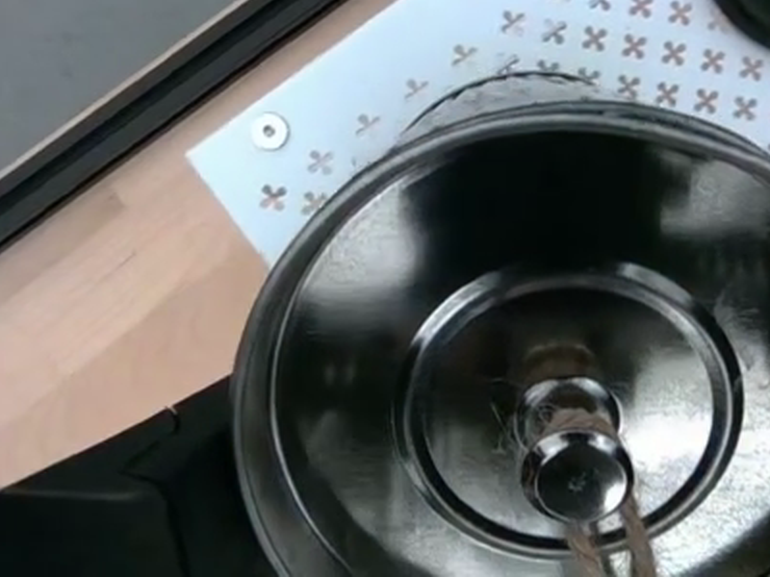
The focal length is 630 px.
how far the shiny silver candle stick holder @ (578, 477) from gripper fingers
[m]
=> 0.047m
